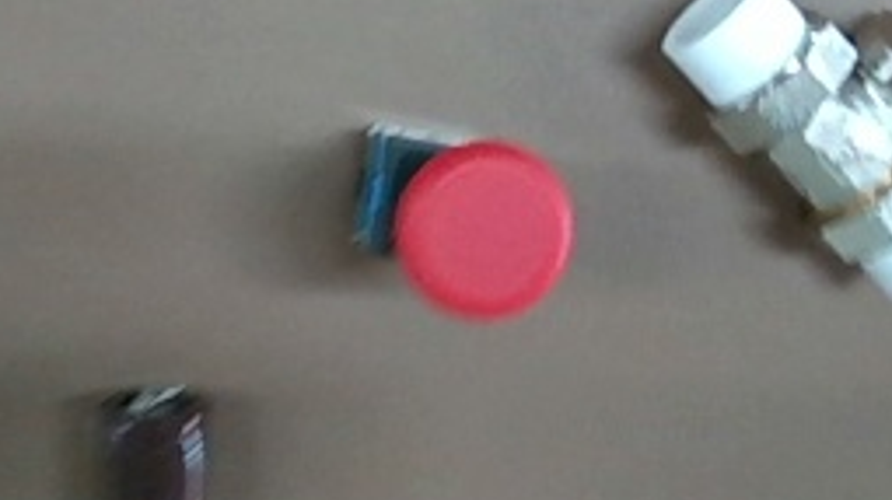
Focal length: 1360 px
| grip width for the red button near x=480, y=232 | 38 mm |
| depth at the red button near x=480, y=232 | 287 mm |
